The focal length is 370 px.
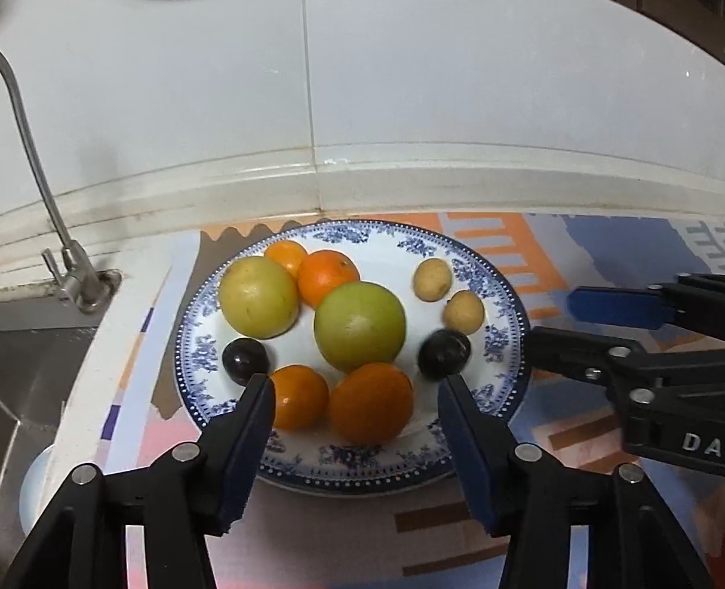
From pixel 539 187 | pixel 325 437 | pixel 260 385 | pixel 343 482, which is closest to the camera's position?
pixel 260 385

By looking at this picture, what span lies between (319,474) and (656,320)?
17.1cm

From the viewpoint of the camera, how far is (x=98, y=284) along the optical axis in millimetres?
270

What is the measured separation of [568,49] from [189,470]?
409mm

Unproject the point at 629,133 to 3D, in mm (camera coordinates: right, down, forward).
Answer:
(317, -188, 317)

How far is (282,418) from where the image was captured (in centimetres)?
16.0

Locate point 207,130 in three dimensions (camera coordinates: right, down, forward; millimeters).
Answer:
(-138, -146, 283)

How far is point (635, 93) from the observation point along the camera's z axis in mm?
282

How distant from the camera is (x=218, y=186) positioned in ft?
1.011

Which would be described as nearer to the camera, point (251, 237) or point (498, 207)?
point (251, 237)

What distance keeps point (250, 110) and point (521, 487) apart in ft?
1.050

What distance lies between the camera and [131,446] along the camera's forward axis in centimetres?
16.2

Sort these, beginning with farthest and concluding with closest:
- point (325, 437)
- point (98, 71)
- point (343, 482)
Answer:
point (98, 71) → point (325, 437) → point (343, 482)

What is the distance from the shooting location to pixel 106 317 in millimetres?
239

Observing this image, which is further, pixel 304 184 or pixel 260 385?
pixel 304 184

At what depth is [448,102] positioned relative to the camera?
29.3cm

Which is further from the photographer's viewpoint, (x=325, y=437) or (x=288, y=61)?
(x=288, y=61)

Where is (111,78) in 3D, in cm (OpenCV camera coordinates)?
(-22.3, -19.2, 22.8)

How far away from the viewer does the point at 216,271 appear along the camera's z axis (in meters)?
0.253

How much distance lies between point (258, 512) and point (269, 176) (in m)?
0.268

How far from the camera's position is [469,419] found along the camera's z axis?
88 mm

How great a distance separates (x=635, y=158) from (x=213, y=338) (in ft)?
1.605

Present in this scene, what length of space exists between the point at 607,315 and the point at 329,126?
0.263 meters
